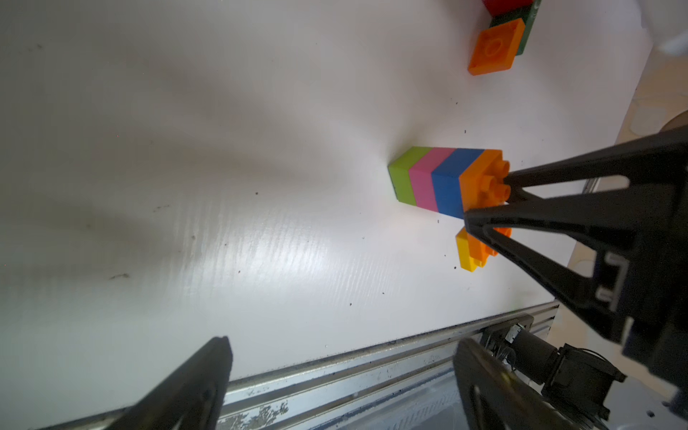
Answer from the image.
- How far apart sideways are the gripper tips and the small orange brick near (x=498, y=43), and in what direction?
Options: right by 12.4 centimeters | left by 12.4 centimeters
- right by 12.4 centimeters
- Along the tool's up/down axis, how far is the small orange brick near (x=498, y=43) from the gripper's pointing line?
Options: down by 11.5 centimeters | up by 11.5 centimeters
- up by 11.5 centimeters
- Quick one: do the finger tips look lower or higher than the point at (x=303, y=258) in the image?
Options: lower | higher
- lower
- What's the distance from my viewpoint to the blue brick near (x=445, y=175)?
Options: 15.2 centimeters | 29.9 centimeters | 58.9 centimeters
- 15.2 centimeters
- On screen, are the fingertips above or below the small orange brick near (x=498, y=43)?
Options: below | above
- below
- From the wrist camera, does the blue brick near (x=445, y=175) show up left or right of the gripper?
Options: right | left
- right
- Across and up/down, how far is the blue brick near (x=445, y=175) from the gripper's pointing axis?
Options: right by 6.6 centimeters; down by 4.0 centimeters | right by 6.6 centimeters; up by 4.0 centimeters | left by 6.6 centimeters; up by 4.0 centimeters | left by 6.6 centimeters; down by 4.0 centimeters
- right by 6.6 centimeters; up by 4.0 centimeters
